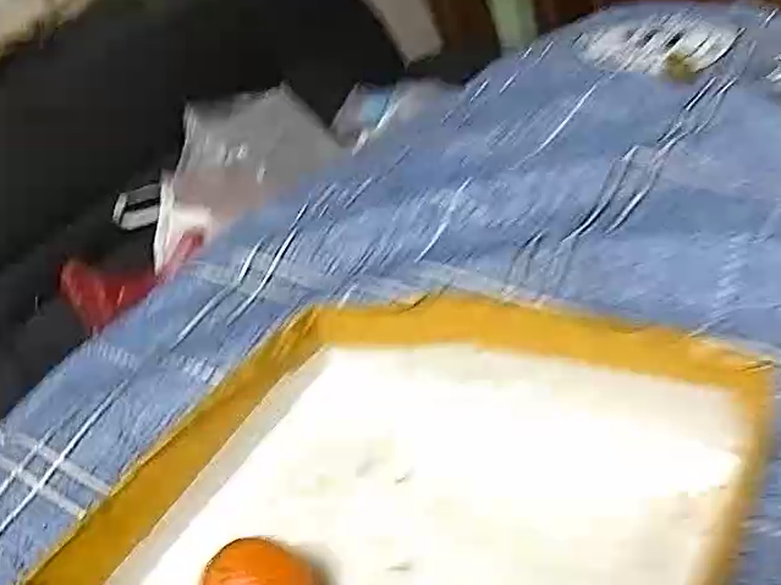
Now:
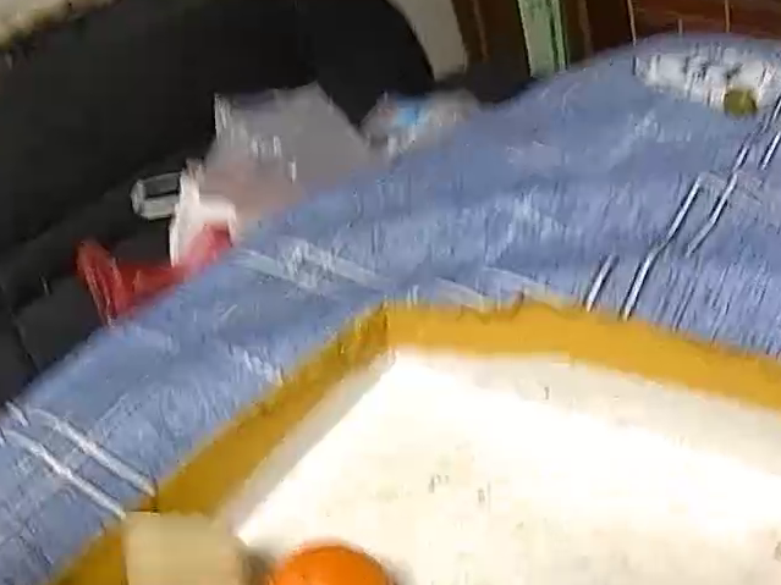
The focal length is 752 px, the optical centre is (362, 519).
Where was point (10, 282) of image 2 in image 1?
[3, 302]
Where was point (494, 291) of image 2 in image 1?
[422, 282]
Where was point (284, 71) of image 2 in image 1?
[251, 73]
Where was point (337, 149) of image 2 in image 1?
[304, 149]
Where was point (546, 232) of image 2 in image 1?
[479, 219]
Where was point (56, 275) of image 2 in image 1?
[47, 292]
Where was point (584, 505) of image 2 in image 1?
[496, 481]
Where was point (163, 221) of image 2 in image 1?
[146, 230]
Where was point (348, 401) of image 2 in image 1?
[286, 400]
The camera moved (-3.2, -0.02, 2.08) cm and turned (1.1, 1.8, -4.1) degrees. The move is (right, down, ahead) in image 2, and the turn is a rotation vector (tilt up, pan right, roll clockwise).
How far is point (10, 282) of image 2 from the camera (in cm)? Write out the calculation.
Same point in image 1: (3, 302)
Lens distortion: too large to triangulate
Depth by eye ≈ 86.0 cm
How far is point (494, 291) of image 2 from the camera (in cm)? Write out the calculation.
Same point in image 1: (422, 282)
Lens distortion: too large to triangulate
Depth by eye ≈ 30.8 cm
